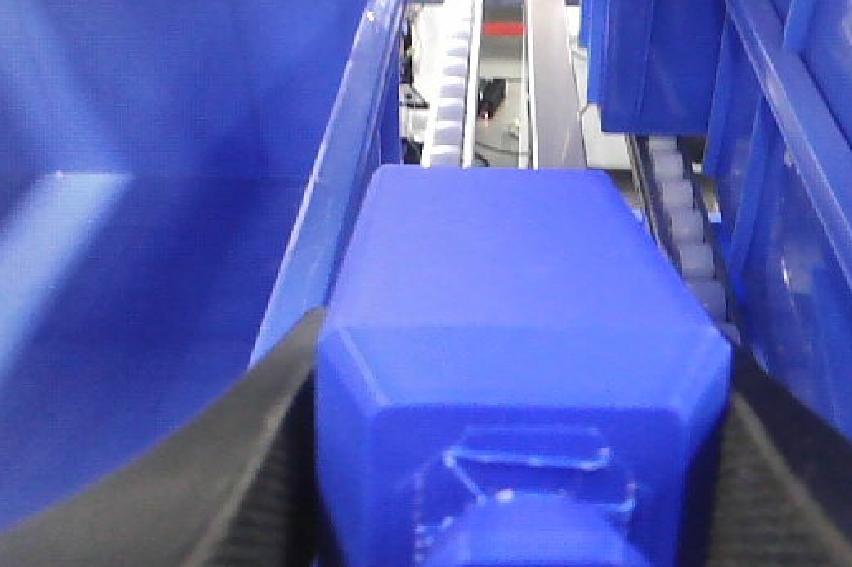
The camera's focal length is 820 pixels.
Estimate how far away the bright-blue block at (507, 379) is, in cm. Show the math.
Physical size ≈ 4.2 cm
Endpoints: (318, 379), (725, 379)
Size in pixels = 725 − 318 = 407 px
Depth = focal length × physical size ÷ size in pixels = 820 × 4.2 ÷ 407 = 8.5 cm
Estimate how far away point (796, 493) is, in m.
0.07
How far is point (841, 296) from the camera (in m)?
0.35
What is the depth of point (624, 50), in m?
0.59
